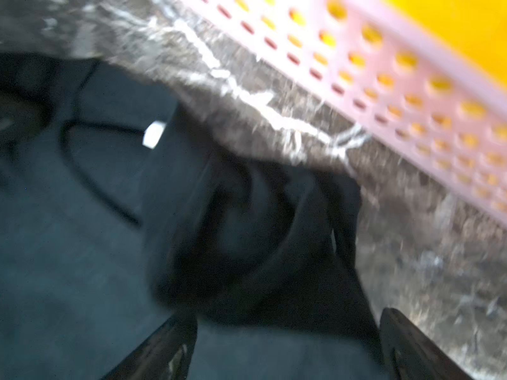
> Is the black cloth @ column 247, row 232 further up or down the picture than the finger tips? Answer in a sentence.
In the picture, the black cloth @ column 247, row 232 appears further up.
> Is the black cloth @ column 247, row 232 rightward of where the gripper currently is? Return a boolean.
false
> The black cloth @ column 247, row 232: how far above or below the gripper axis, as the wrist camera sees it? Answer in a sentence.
In the tool frame, the up-or-down offset from the tool line to the black cloth @ column 247, row 232 is 0.9 centimeters up.
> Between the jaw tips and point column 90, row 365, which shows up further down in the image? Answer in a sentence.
Point column 90, row 365 is further down in the image.
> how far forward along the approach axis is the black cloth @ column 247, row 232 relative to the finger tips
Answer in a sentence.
Only counting the approach direction, the black cloth @ column 247, row 232 is forward of the fingertip plane by 4.6 centimeters.
